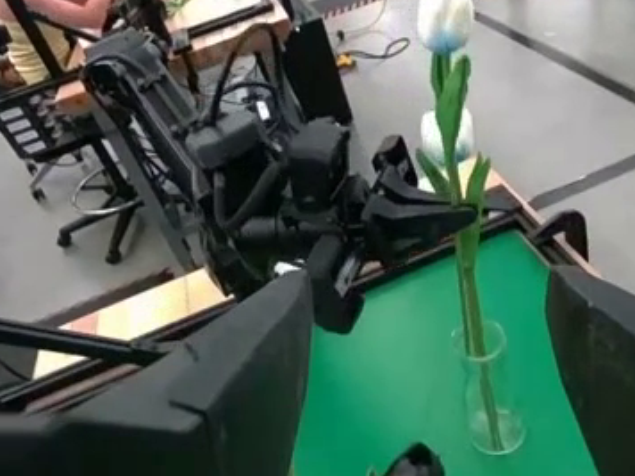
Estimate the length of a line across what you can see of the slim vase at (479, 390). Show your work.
Actual size: about 4.6 cm
Edges: (462, 394), (509, 384)
Apparent size = sqrt((509 - 462)^2 + (394 - 384)^2) = 48 px
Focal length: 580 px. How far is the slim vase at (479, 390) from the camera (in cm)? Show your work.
Depth = focal length * actual size / apparent size = 580 * 4.6 / 48 = 55.6 cm
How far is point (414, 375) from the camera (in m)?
0.665
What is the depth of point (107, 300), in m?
2.313
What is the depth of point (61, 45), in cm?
200.7
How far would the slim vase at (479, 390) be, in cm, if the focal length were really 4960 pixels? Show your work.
Depth = focal length * actual size / apparent size = 4960 * 4.6 / 48 = 475.3 cm
